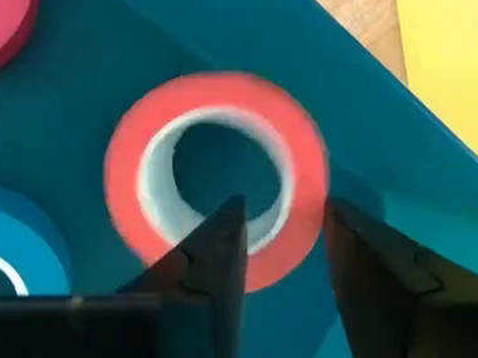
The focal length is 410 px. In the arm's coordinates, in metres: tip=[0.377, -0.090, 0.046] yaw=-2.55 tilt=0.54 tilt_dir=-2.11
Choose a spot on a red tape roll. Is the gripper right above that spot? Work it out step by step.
Red tape roll: pixel (232, 100)
Spot straight below the gripper: (282, 208)
Offset right in the picture ≈ -0.012 m
Offset up in the picture ≈ 0.029 m
Picture right, in the arm's axes = (cos(yaw), sin(yaw)) = (cos(-2.55), sin(-2.55)) = (-0.830, -0.558)
Picture up, in the arm's axes = (-sin(yaw), cos(yaw)) = (0.558, -0.830)
Move = offset right × picture right + offset up × picture up = -0.012 × (-0.830, -0.558) + 0.029 × (0.558, -0.830) = (0.026, -0.017) m
New position = tip + move = (0.377, -0.090) + (0.026, -0.017) = (0.403, -0.107) m
Length of the move = √(0.026² + (-0.017)²) = 0.031 m
Lined up (within 0.02 m)? 0.031 ≥ 0.02, so no
